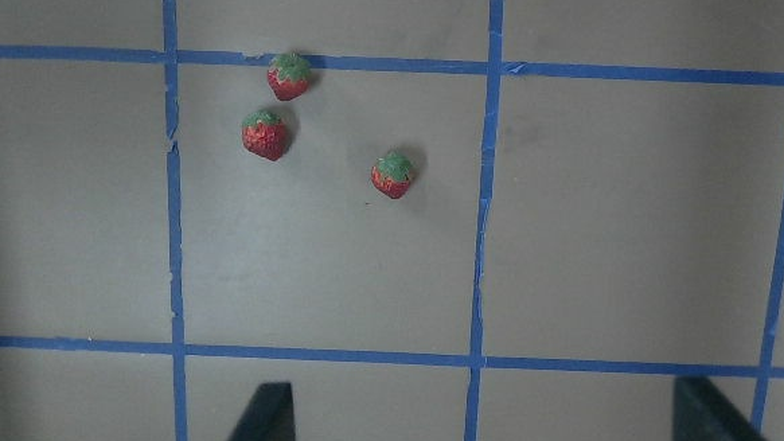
Only counting the approach direction, the red strawberry at pixel column 288, row 73 is forward of the fingertip plane by 11.6 inches.
Aligning the TCP with the red strawberry at pixel column 288, row 73 requires a shift to the left.
The gripper-frame vertical offset from the gripper line to the red strawberry at pixel column 288, row 73 comes out to 3.8 inches up.
